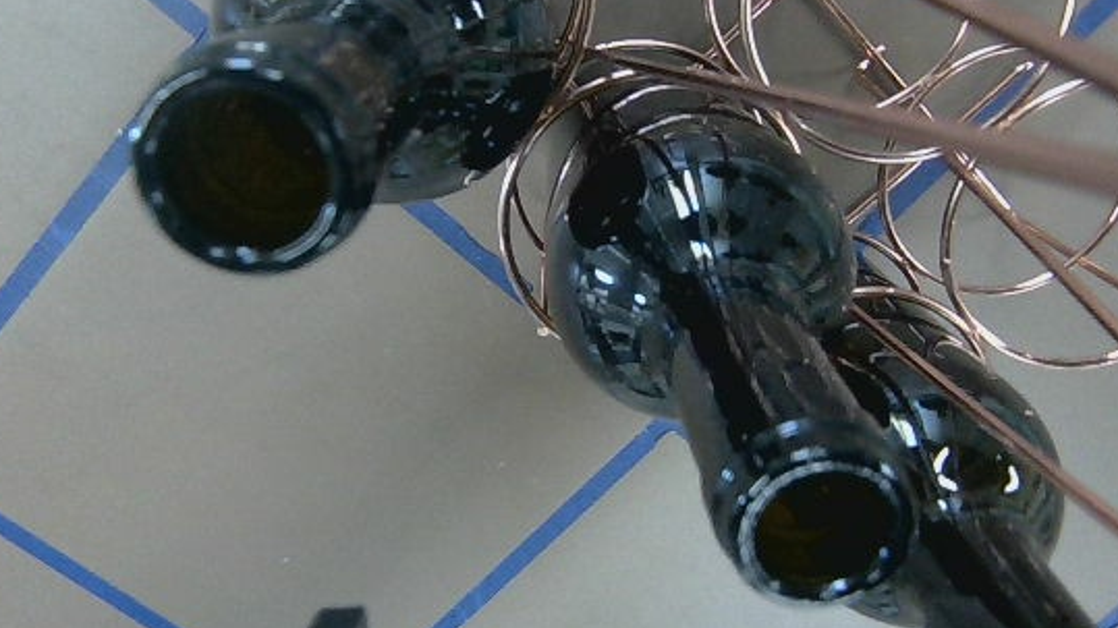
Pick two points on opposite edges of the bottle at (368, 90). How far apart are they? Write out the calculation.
Real span ~ 6.8 cm
Opposite edges: (214, 6), (498, 161)
Span in pixels = sqrt((498 - 214)**2 + (161 - 6)**2) = 324 px
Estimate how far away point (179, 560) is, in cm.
43.2
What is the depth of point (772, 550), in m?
0.137
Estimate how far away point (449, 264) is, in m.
0.385
